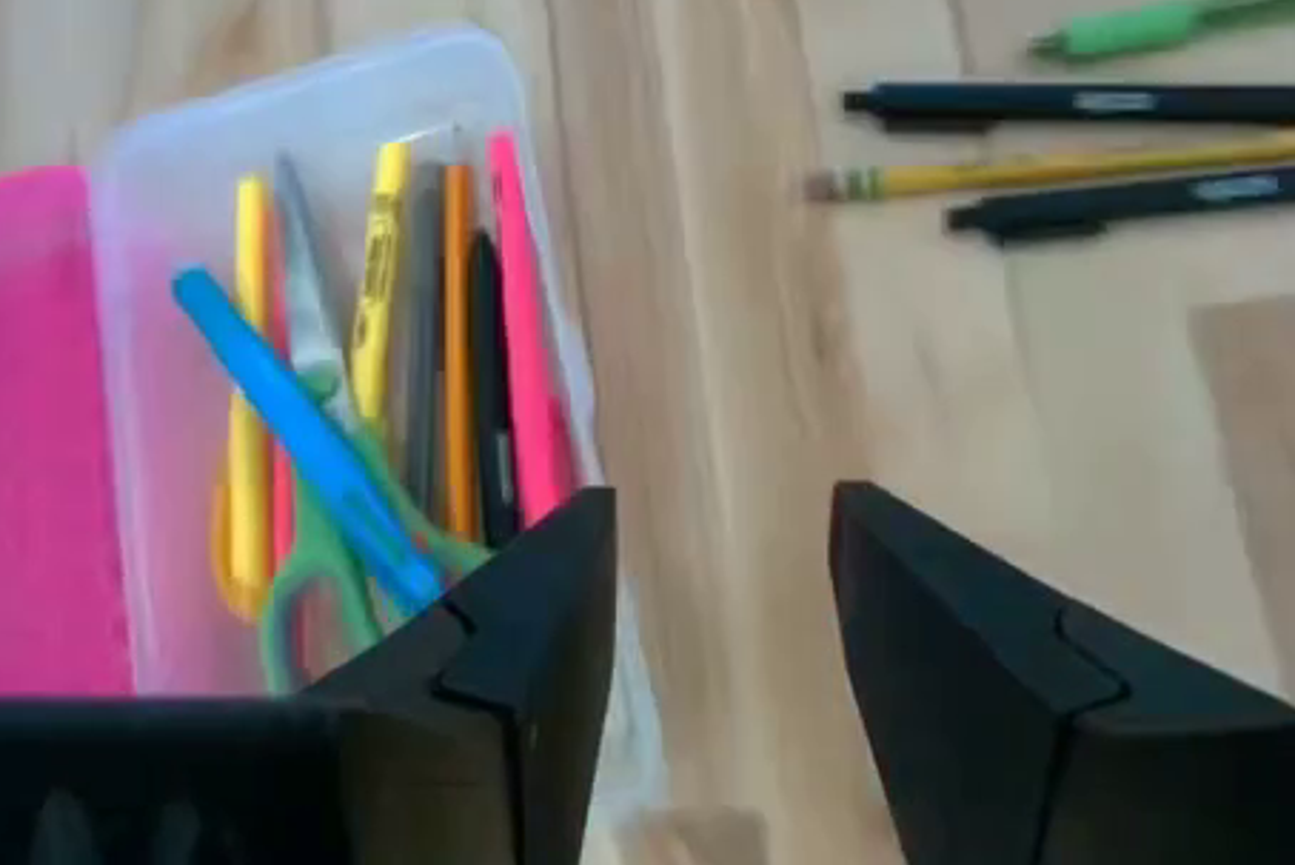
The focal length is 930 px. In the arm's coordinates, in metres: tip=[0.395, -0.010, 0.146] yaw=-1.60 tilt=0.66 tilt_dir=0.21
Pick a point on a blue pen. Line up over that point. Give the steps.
Blue pen: at (298, 429)
Where the gripper would land: (786, 594)
Offset right in the image ≈ -0.128 m
Offset up in the image ≈ 0.043 m
Image right, in the arm's axes = (cos(yaw), sin(yaw)) = (cos(-1.60), sin(-1.60)) = (-0.029, -1.000)
Image up, in the arm's axes = (-sin(yaw), cos(yaw)) = (1.000, -0.029)
Move = offset right × image right + offset up × image up = -0.128 × (-0.029, -1.000) + 0.043 × (1.000, -0.029) = (0.047, 0.127) m
Goal = tip + move = (0.395, -0.010) + (0.047, 0.127) = (0.442, 0.117) m
Distance to move = √(0.047² + 0.127²) = 0.135 m
Lined up to begin with (within 0.02 m)? 0.135 ≥ 0.02, so no
